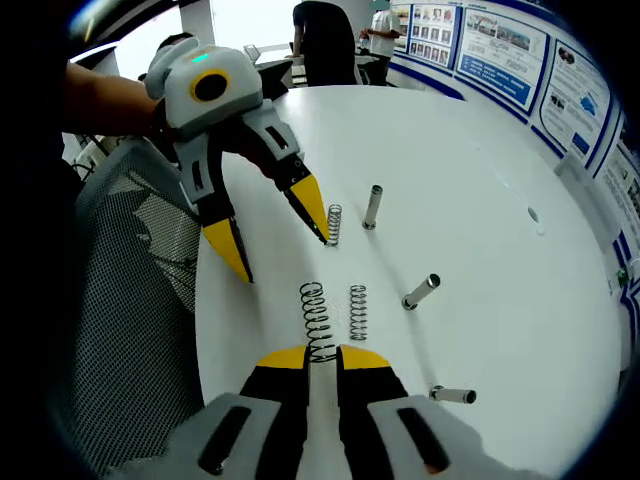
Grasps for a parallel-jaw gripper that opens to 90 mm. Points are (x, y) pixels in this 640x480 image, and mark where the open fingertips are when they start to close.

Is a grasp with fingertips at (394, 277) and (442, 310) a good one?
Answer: Yes

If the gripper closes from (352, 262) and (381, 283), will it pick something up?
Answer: No

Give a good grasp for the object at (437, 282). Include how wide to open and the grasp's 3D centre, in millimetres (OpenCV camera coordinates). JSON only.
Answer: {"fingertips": [[414, 320], [422, 269]], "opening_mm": 52, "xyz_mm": [85, 42, 172]}

